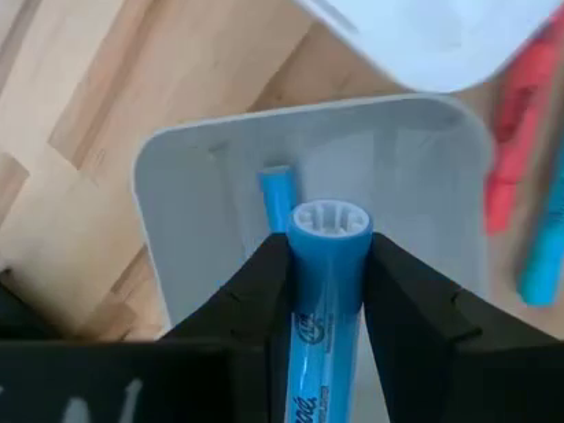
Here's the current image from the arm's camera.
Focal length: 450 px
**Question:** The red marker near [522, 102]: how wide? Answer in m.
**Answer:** 0.017 m

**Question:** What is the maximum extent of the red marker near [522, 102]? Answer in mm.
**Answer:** 91 mm

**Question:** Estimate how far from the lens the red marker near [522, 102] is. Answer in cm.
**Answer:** 19.7 cm

